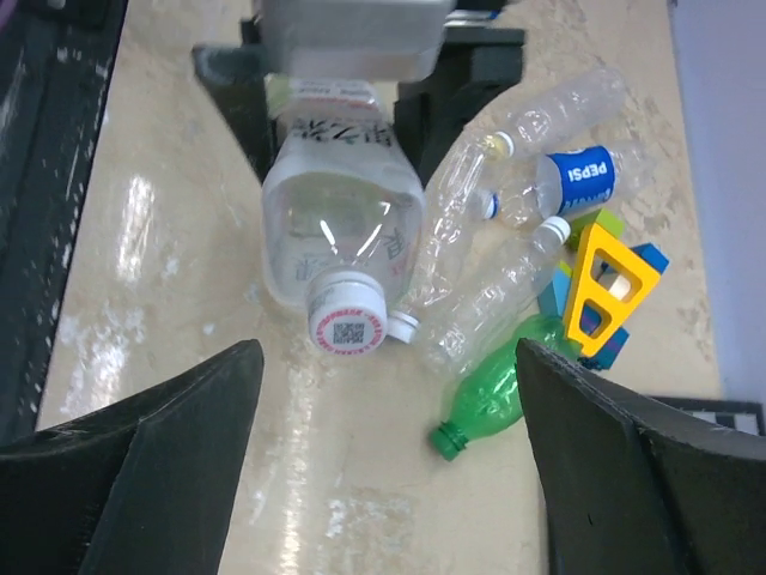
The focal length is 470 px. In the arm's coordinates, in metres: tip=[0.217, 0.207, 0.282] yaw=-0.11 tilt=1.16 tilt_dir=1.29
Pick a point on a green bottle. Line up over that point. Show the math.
Green bottle: pixel (485, 404)
Where the gripper would land: (357, 362)
Gap right in the image ≈ 0.169 m
Gap up in the image ≈ -0.009 m
Image right, in the arm's axes = (cos(yaw), sin(yaw)) = (cos(-0.11), sin(-0.11)) = (0.994, -0.110)
Image up, in the arm's axes = (-sin(yaw), cos(yaw)) = (0.110, 0.994)
Move = gap right × image right + gap up × image up = 0.169 × (0.994, -0.110) + (-0.009) × (0.110, 0.994) = (0.167, -0.028) m
New position = tip + move = (0.217, 0.207) + (0.167, -0.028) = (0.384, 0.179) m
Distance to move = √(0.167² + (-0.028)²) = 0.169 m
Lined up already (within 0.02 m)? 0.169 ≥ 0.02, so no
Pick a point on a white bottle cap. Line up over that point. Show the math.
White bottle cap: pixel (557, 224)
Where the gripper would land: (357, 362)
Gap right in the image ≈ 0.266 m
Gap up in the image ≈ 0.171 m
Image right, in the arm's axes = (cos(yaw), sin(yaw)) = (cos(-0.11), sin(-0.11)) = (0.994, -0.110)
Image up, in the arm's axes = (-sin(yaw), cos(yaw)) = (0.110, 0.994)
Move = gap right × image right + gap up × image up = 0.266 × (0.994, -0.110) + 0.171 × (0.110, 0.994) = (0.283, 0.141) m
New position = tip + move = (0.217, 0.207) + (0.283, 0.141) = (0.500, 0.348) m
Distance to move = √(0.283² + 0.141²) = 0.316 m
Lined up already (within 0.02 m)? 0.316 ≥ 0.02, so no
